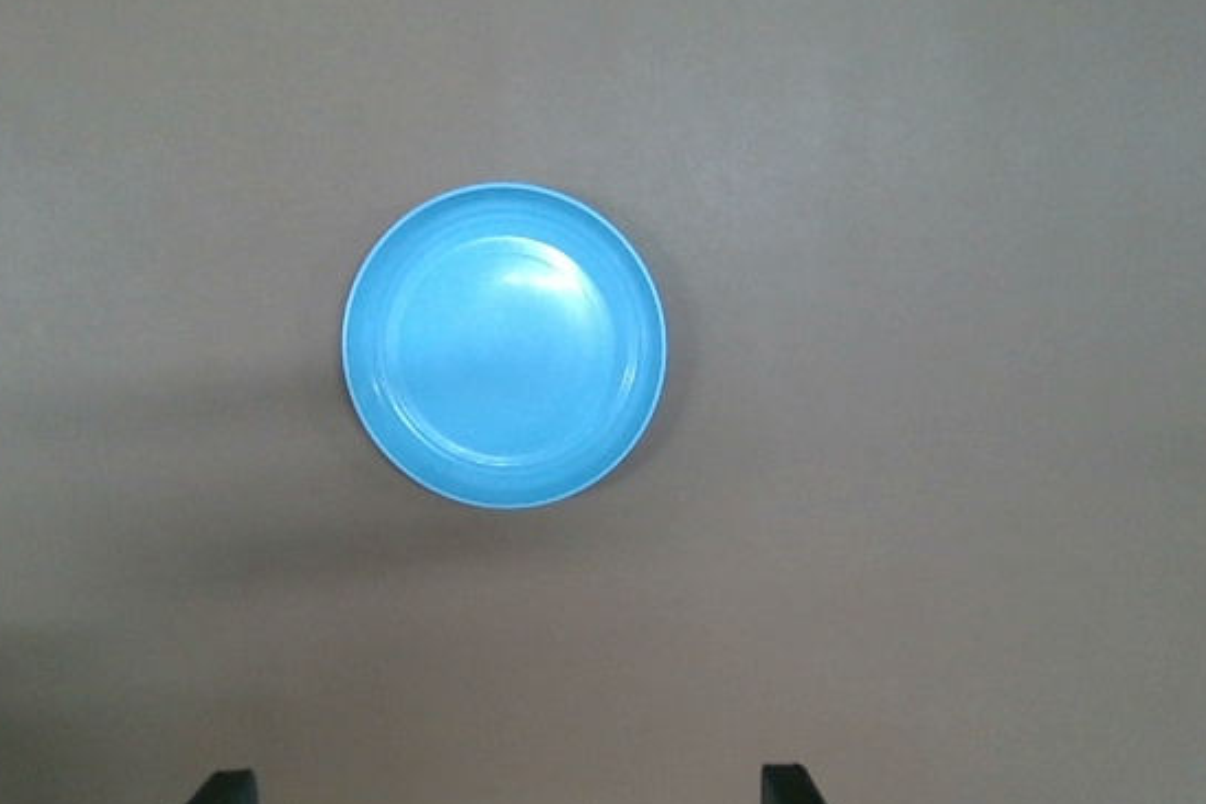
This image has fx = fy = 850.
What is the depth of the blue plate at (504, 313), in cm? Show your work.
Actual span: about 19.6 cm
Edges: (504, 185), (504, 506)
Span in pixels = 506 - 185 = 321 px
Distance = focal length * actual span / span in pixels = 850 * 19.6 / 321 = 51.9 cm
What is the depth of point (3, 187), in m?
0.52
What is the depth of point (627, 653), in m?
0.59
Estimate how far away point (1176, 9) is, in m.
0.49
